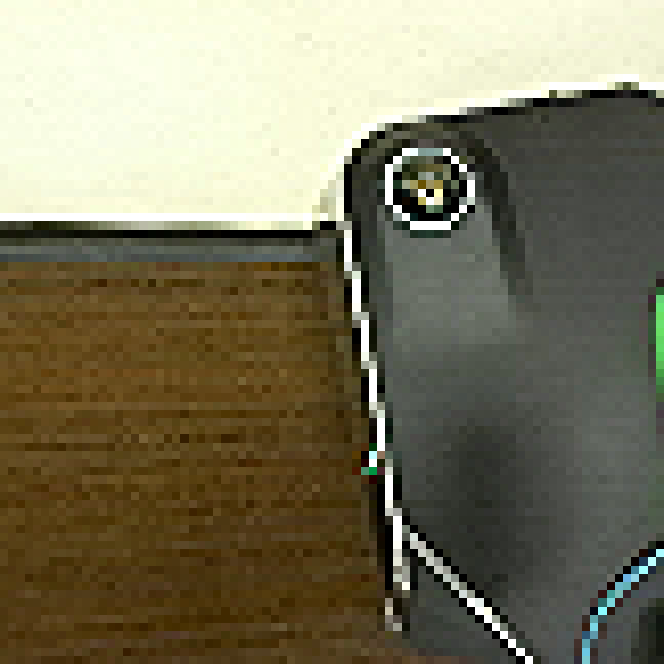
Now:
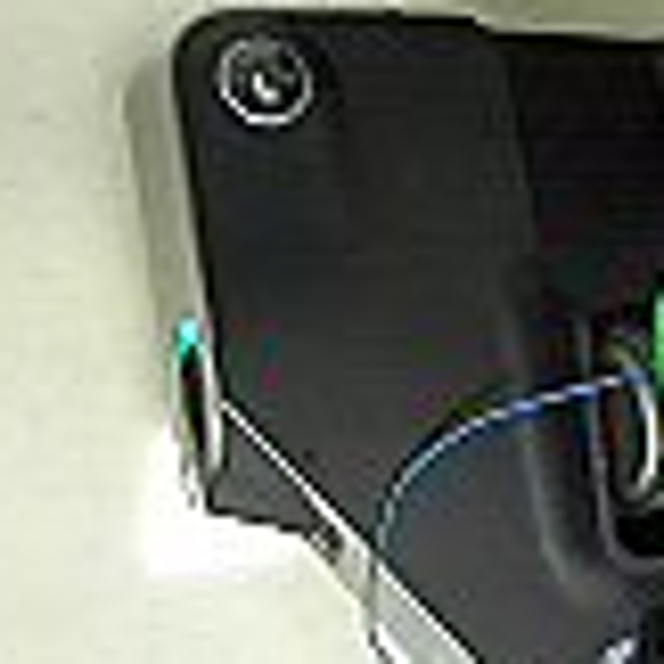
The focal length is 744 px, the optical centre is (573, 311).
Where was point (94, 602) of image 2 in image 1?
out of view
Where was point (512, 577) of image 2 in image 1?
out of view
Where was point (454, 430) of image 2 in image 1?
[654, 554]
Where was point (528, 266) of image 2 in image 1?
out of view
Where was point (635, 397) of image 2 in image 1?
out of view
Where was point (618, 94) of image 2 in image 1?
out of view
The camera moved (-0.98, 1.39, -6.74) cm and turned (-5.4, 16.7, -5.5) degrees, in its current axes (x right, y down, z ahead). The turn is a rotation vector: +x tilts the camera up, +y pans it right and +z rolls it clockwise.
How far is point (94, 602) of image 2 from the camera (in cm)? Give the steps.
Match in image 1: out of view, so can't triangulate
Estimated depth: about 66.9 cm
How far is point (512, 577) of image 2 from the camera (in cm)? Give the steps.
Match in image 1: out of view, so can't triangulate
Estimated depth: about 48.9 cm
